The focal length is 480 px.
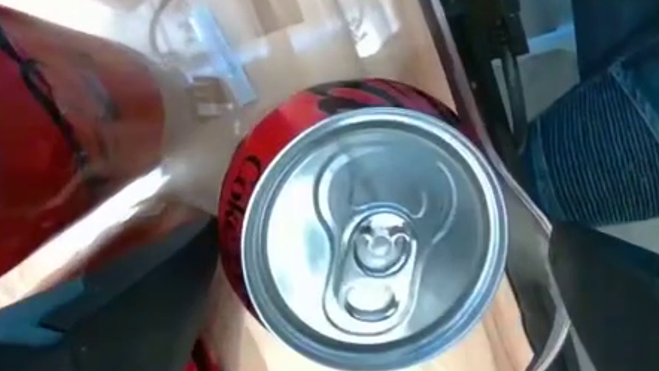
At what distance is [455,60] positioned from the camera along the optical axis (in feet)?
0.714

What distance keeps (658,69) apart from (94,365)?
0.615m

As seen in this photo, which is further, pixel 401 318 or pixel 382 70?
pixel 382 70

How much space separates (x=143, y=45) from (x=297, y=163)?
0.448ft

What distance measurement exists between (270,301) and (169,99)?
0.440ft

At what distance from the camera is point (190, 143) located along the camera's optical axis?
0.208m

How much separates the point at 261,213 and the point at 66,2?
15.3cm

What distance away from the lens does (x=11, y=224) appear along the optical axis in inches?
3.40

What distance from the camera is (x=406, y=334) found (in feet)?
0.325

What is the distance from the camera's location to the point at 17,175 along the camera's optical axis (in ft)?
0.277

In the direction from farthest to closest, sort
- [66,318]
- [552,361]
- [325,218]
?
1. [552,361]
2. [325,218]
3. [66,318]

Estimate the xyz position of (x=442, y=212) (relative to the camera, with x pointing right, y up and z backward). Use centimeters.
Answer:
(2.3, -0.5, -9.7)

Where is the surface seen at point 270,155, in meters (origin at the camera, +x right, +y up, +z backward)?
(-0.011, 0.006, -0.095)

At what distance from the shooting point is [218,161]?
0.694 ft

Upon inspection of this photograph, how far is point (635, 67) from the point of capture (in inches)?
20.71

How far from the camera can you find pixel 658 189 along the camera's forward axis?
516 millimetres

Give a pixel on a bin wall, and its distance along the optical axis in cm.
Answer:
(458, 82), 22.1 cm

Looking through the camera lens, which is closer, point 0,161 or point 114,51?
point 0,161
